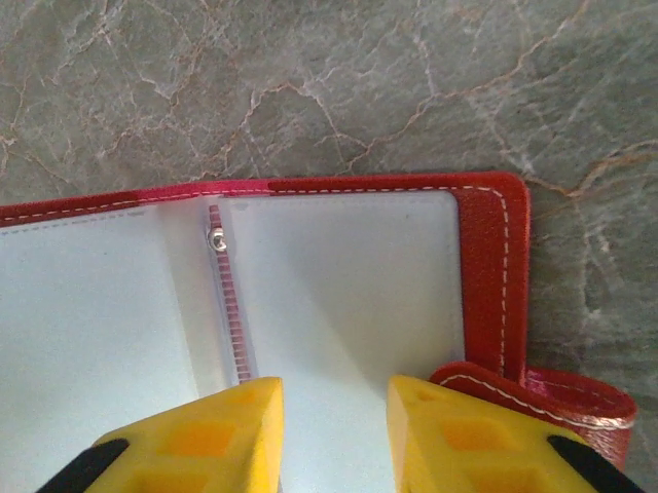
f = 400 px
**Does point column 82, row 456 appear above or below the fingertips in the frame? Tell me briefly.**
Point column 82, row 456 appears below the fingertips in the frame.

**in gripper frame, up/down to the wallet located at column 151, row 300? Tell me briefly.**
0.4 inches up relative to the gripper axis.

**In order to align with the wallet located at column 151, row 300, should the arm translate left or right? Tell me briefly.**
Left, no doubt.

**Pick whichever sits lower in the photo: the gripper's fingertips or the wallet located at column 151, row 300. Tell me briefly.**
In the photo, the gripper's fingertips appear lower than the wallet located at column 151, row 300.

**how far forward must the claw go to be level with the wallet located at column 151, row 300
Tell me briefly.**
0.9 inches ahead.

